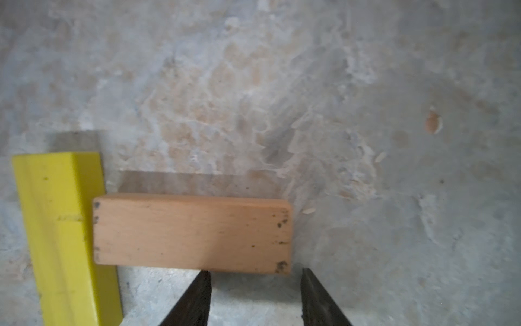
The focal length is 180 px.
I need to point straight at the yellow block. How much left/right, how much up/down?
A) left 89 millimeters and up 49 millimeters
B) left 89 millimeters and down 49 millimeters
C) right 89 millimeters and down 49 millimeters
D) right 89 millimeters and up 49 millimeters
A
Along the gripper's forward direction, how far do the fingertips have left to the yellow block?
10 millimeters
